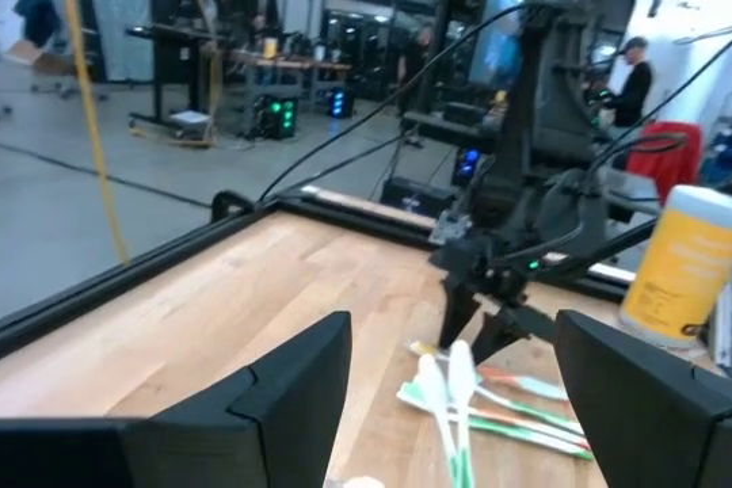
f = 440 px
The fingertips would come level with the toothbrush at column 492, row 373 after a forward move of 30.6 cm.
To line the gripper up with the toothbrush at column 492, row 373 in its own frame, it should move 7.8 cm right and 23.5 cm down.
